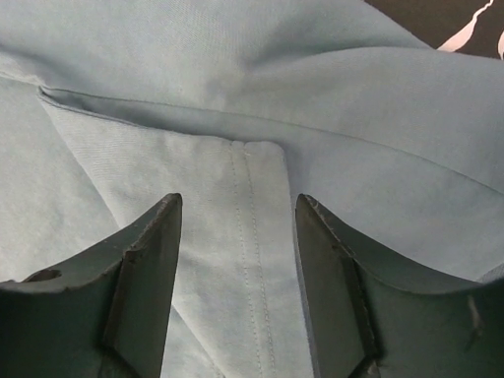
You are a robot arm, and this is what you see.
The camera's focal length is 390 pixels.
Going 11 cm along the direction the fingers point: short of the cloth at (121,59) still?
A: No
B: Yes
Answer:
A
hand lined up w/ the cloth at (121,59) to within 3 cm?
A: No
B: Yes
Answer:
A
